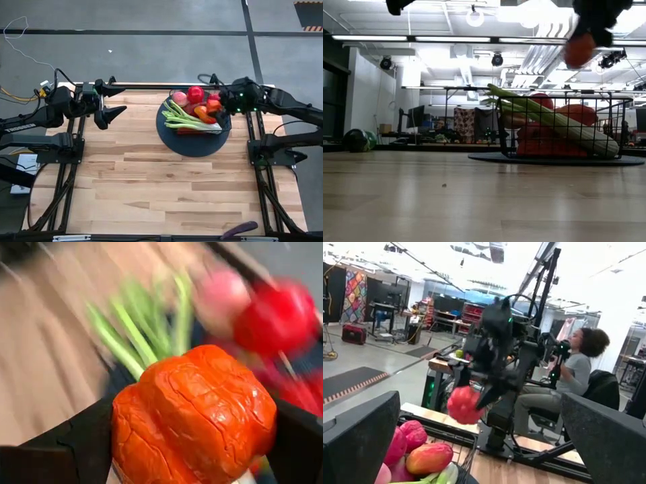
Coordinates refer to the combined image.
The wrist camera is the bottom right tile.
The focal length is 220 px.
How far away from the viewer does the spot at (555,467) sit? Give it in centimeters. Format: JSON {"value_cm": 71.8}
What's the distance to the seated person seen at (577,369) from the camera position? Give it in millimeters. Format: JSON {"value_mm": 1875}
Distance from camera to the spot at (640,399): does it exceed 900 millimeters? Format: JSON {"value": false}
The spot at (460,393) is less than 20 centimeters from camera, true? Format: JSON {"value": false}
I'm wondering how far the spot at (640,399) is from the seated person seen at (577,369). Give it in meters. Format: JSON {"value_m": 1.267}
